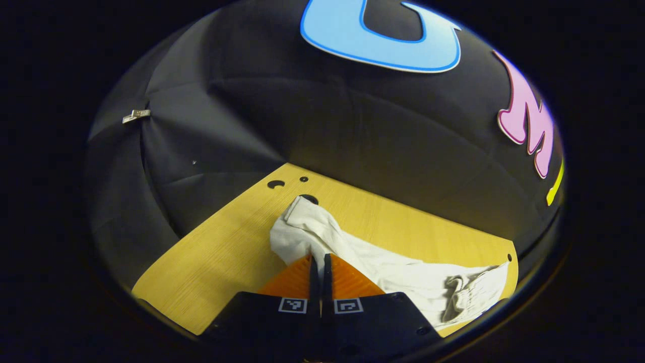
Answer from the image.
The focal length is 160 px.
> what is distance of the trousers located at (382, 262) to the camera
Report lengths in cm.
About 24.7 cm
> Point (201, 176) — depth (cm)?
About 44.5 cm
> dist point (201, 176) to the trousers located at (382, 262) (cm)?
About 59.4 cm
> distance from camera to point (252, 156) (cm)?
About 47.2 cm
> Give me the range from the camera to point (209, 195). Report lengths in cm.
About 47.8 cm
> How much distance separates the camera from point (307, 291) (cm)?
About 7.8 cm
> What's the z-distance of point (431, 104) from the camera (cm)?
About 19.4 cm
> the depth at point (389, 94) (cm)?
About 21.8 cm
